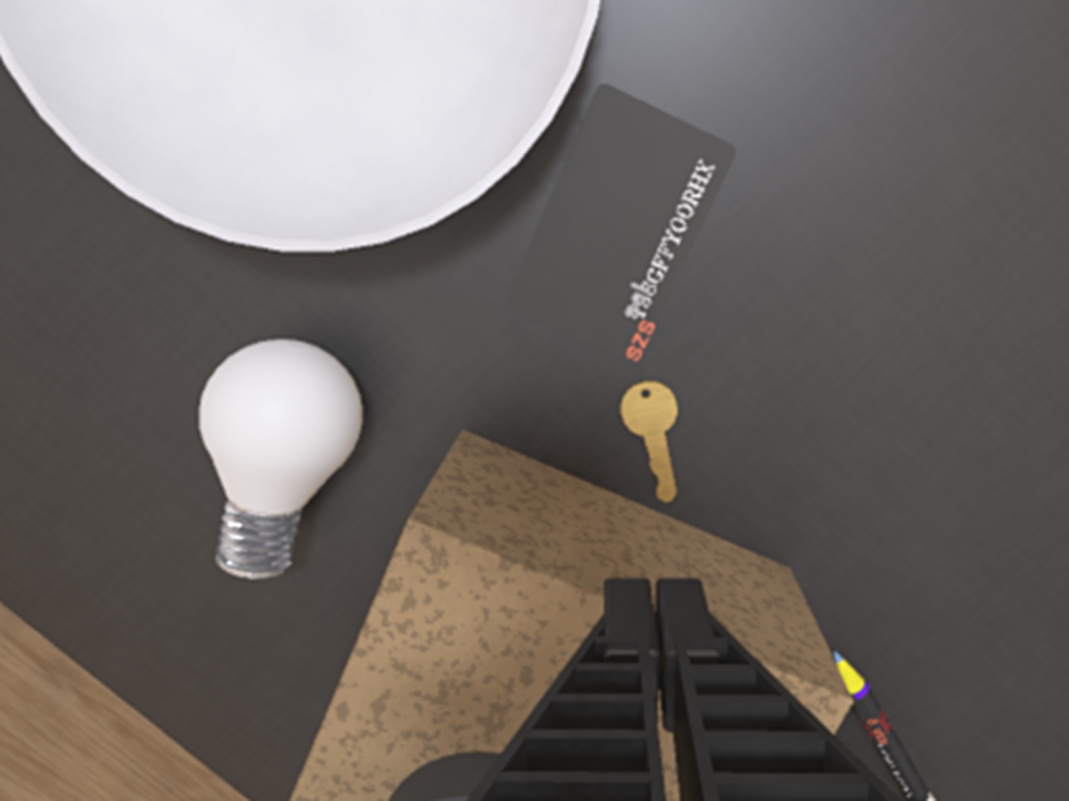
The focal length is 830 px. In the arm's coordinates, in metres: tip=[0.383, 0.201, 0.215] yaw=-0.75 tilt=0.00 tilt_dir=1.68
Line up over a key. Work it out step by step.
Key: at (652, 426)
Where the gripper would land: (630, 405)
Gap right in the image ≈ 0.009 m
Gap up in the image ≈ -0.008 m
Image right, in the arm's axes = (cos(yaw), sin(yaw)) = (cos(-0.75), sin(-0.75)) = (0.732, -0.682)
Image up, in the arm's axes = (-sin(yaw), cos(yaw)) = (0.682, 0.732)
Move = gap right · image right + gap up · image up = 0.009 · (0.732, -0.682) + (-0.008) · (0.682, 0.732) = (0.001, -0.012) m
Goal = tip + move = (0.383, 0.201) + (0.001, -0.012) = (0.384, 0.189) m
Length of the move = √(0.001² + (-0.012)²) = 0.012 m
Lined up before the move (within 0.02 m)? 0.012 < 0.02, so yes
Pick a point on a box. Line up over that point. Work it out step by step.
Box: at (504, 638)
Where the gripper would land: (630, 405)
Gap right in the image ≈ -0.038 m
Gap up in the image ≈ -0.047 m
Image right, in the arm's axes = (cos(yaw), sin(yaw)) = (cos(-0.75), sin(-0.75)) = (0.732, -0.682)
Image up, in the arm's axes = (-sin(yaw), cos(yaw)) = (0.682, 0.732)
Move = gap right · image right + gap up · image up = -0.038 · (0.732, -0.682) + (-0.047) · (0.682, 0.732) = (-0.060, -0.008) m
Goal = tip + move = (0.383, 0.201) + (-0.060, -0.008) = (0.323, 0.193) m
Length of the move = √((-0.060)² + (-0.008)²) = 0.061 m
Lined up before the move (within 0.02 m)? 0.061 ≥ 0.02, so no
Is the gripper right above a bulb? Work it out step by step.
Bulb: at (275, 445)
Where the gripper would land: (630, 405)
Gap right in the image ≈ -0.115 m
Gap up in the image ≈ -0.002 m
Image right, in the arm's axes = (cos(yaw), sin(yaw)) = (cos(-0.75), sin(-0.75)) = (0.732, -0.682)
Image up, in the arm's axes = (-sin(yaw), cos(yaw)) = (0.682, 0.732)
Move = gap right · image right + gap up · image up = -0.115 · (0.732, -0.682) + (-0.002) · (0.682, 0.732) = (-0.086, 0.077) m
Goal = tip + move = (0.383, 0.201) + (-0.086, 0.077) = (0.297, 0.278) m
Length of the move = √((-0.086)² + 0.077²) = 0.115 m
Lined up (within 0.02 m)? 0.115 ≥ 0.02, so no
